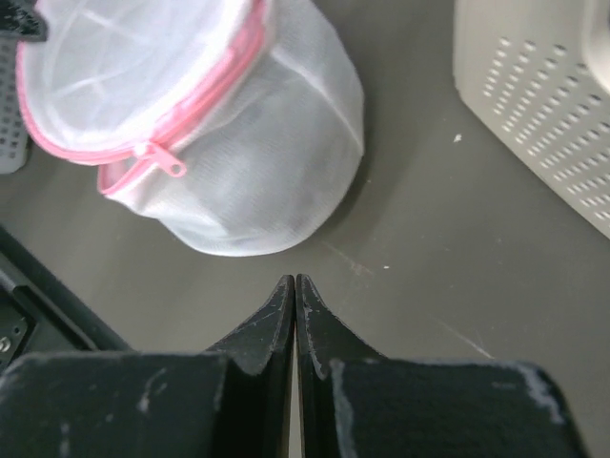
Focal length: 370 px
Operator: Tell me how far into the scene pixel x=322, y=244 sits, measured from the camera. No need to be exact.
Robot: 30cm
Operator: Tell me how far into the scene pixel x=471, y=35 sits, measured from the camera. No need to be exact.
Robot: 18cm
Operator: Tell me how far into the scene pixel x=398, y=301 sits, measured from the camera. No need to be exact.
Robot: 28cm
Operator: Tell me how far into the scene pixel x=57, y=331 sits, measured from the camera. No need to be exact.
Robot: 37cm
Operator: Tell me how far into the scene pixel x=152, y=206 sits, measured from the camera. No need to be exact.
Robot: 20cm
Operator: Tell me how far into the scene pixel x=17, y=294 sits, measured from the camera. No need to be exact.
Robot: 39cm
